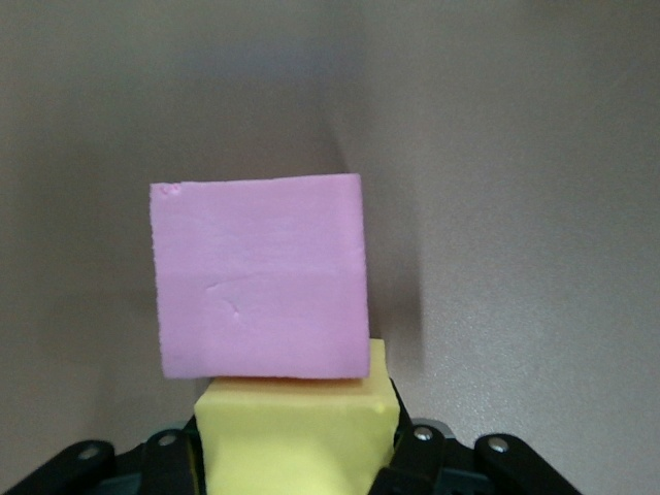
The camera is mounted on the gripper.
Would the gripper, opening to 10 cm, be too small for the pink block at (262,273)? no
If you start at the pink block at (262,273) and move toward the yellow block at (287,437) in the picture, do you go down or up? down
